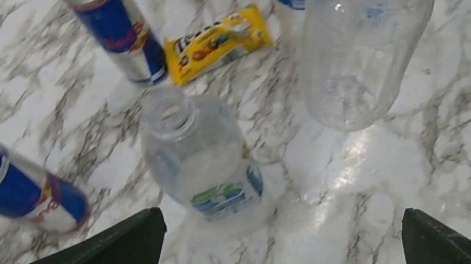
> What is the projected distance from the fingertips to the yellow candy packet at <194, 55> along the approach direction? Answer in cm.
30.7 centimeters.
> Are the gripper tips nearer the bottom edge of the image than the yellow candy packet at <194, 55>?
Yes.
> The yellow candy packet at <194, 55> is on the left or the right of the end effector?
Left.
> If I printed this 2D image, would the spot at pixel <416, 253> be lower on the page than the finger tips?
Yes.
